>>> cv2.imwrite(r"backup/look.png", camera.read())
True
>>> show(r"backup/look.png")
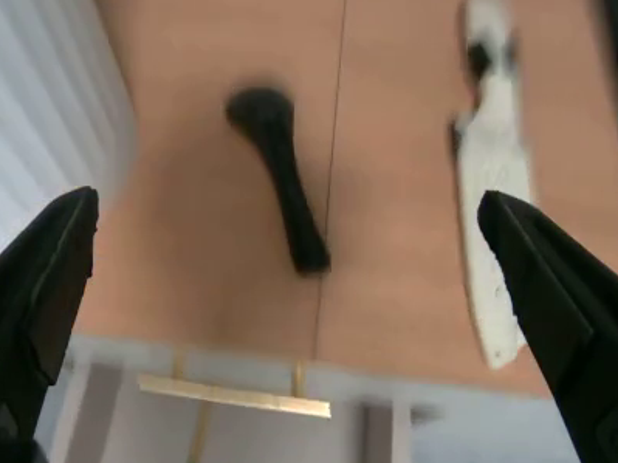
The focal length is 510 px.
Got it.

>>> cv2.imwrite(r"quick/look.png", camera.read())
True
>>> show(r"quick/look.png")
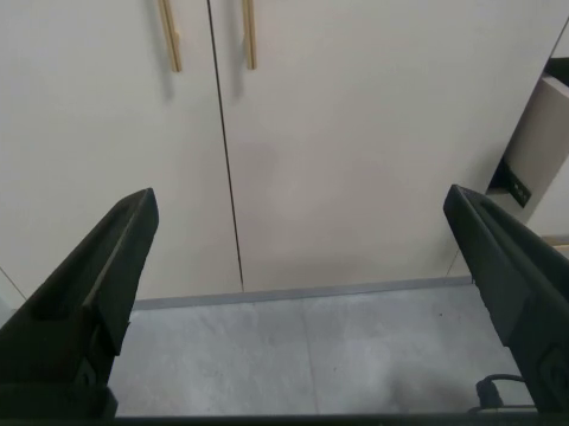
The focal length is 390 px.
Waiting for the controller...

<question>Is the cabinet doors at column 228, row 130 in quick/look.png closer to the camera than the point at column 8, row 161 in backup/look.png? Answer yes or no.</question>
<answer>No</answer>
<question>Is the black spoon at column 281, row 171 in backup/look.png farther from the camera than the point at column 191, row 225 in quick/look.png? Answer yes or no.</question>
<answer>No</answer>
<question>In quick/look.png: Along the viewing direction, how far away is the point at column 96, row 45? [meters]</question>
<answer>0.40 m</answer>
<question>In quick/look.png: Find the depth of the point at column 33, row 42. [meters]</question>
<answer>0.39 m</answer>
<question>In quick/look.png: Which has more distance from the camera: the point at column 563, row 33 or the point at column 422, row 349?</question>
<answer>The point at column 422, row 349</answer>
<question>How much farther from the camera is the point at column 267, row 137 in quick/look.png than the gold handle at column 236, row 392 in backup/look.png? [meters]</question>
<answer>0.11 m</answer>
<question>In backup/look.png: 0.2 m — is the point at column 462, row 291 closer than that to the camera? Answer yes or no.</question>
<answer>No</answer>
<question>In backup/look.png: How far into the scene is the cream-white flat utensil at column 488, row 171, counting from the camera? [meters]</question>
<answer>0.34 m</answer>
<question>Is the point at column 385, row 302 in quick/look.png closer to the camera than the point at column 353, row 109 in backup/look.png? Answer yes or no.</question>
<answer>No</answer>
